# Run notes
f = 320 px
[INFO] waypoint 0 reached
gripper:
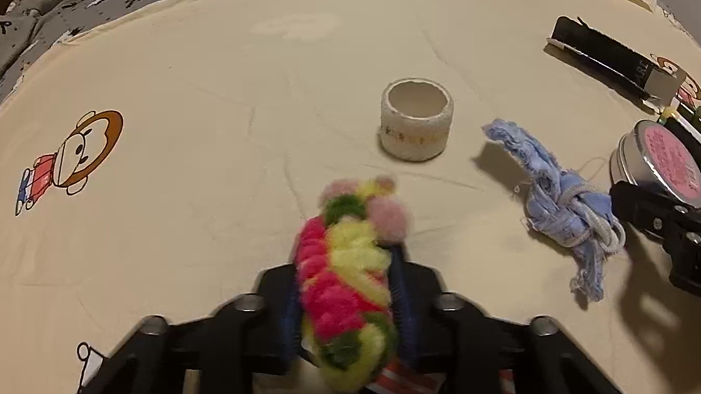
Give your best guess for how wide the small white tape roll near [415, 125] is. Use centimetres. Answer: 3.2 centimeters
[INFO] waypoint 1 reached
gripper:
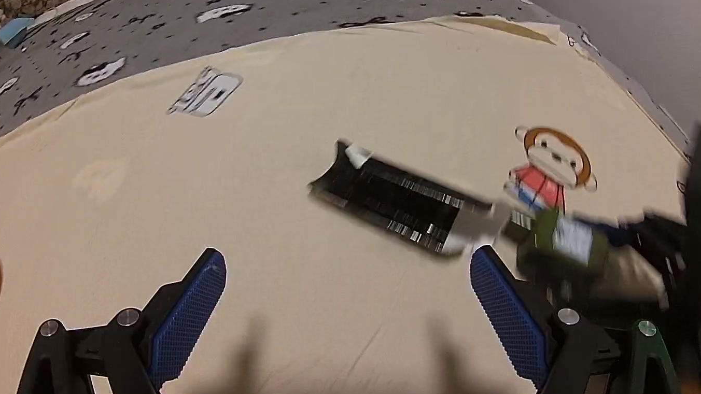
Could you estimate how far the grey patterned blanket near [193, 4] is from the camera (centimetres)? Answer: 51.7 centimeters
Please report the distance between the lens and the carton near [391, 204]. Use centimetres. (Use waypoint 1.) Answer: 21.2 centimeters
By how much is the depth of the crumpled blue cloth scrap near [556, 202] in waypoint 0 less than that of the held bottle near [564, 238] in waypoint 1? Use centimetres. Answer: 5.9 centimeters
